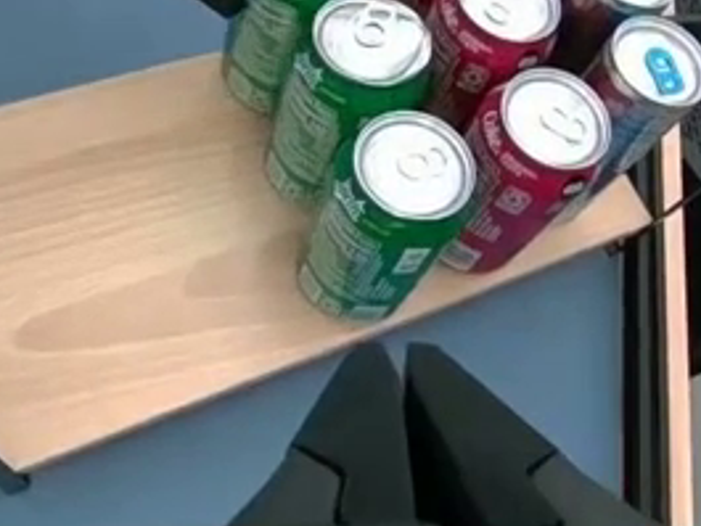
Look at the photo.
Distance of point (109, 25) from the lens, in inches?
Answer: 21.9
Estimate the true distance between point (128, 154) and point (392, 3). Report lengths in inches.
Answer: 6.9
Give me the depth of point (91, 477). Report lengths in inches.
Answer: 17.6
